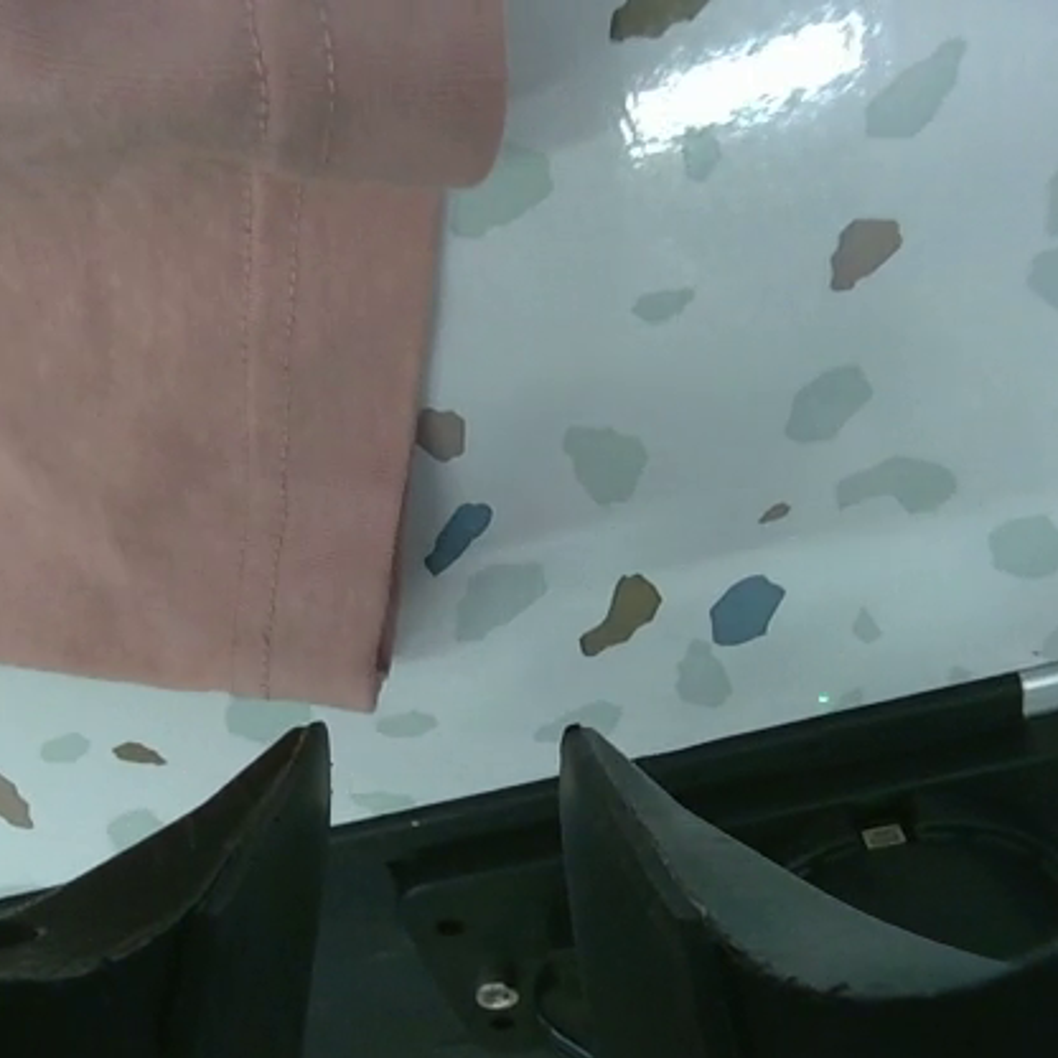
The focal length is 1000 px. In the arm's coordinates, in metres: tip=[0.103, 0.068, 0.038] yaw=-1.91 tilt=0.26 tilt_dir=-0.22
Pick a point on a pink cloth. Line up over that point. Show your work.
Pink cloth: at (21, 303)
Where the gripper would land: (451, 606)
Offset right in the image: about -0.062 m
Offset up in the image: about 0.056 m
Image right, in the arm's axes = (cos(yaw), sin(yaw)) = (cos(-1.91), sin(-1.91)) = (-0.333, -0.943)
Image up, in the arm's axes = (-sin(yaw), cos(yaw)) = (0.943, -0.333)
Move = offset right * image right + offset up * image up = -0.062 * (-0.333, -0.943) + 0.056 * (0.943, -0.333) = (0.073, 0.040) m
New position = tip + move = (0.103, 0.068) + (0.073, 0.040) = (0.176, 0.108) m
Distance to move = sqrt(0.073^2 + 0.040^2) = 0.083 m
Already lined up (within 0.02 m)? 0.083 >= 0.02, so no
